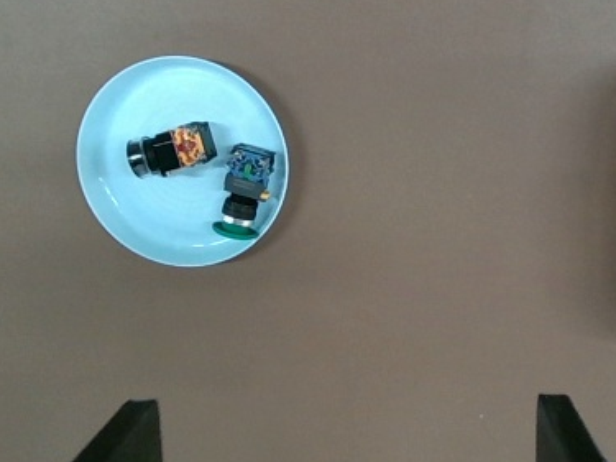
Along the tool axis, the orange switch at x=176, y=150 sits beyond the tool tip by 37.2 cm.
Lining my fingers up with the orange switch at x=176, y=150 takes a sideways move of 17.1 cm left.
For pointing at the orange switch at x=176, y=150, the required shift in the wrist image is up.
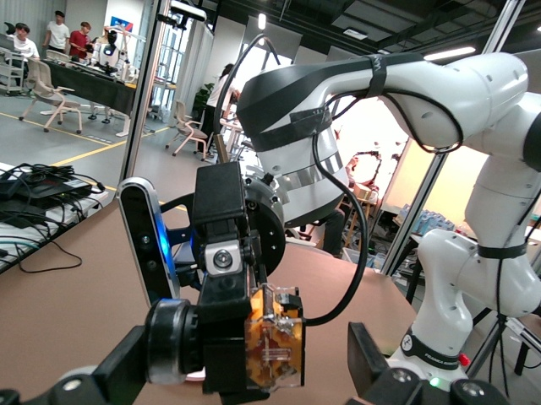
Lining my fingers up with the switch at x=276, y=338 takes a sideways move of 1.2 cm right.
